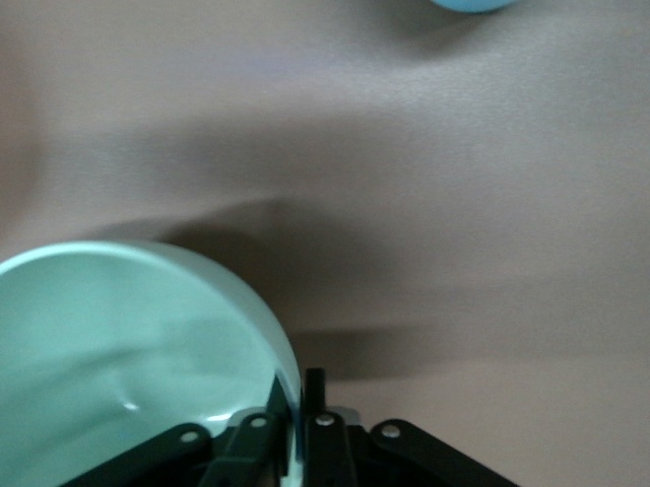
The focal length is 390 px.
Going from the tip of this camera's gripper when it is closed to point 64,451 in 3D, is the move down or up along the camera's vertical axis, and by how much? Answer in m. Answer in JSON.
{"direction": "down", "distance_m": 0.027}

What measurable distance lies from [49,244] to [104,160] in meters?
0.05

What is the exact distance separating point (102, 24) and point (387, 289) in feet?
0.52

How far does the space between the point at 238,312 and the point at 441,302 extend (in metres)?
0.09

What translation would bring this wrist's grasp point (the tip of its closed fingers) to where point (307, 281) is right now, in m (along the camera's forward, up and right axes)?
(0.012, 0.043, 0.002)

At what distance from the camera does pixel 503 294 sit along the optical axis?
0.560ft

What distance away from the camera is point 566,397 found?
182mm

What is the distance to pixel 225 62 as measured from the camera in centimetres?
15.3

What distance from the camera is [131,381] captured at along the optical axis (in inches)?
7.17

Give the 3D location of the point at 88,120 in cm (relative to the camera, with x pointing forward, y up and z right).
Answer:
(16.2, 5.2, -10.0)

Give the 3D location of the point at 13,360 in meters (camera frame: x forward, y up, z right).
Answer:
(0.150, -0.044, -0.121)

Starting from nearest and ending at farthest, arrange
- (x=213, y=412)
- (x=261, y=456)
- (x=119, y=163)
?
(x=261, y=456) → (x=119, y=163) → (x=213, y=412)

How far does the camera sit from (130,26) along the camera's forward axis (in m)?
0.15

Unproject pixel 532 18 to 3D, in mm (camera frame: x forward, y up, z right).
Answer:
(142, 83, 75)

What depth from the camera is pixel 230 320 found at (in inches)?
6.87

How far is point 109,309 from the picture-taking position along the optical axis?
16.8 cm

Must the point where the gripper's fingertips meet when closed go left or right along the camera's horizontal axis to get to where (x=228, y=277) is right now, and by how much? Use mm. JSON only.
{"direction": "left", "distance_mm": 27}

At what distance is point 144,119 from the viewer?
161 mm

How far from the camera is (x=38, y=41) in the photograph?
0.15m

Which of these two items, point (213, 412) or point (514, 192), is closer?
point (514, 192)

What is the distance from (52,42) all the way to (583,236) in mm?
229

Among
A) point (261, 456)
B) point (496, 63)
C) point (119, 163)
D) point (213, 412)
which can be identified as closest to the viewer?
point (261, 456)

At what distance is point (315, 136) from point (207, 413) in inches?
5.47

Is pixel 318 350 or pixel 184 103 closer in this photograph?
pixel 184 103

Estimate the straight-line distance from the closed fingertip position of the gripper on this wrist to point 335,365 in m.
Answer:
0.03

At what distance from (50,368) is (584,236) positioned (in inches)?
8.97
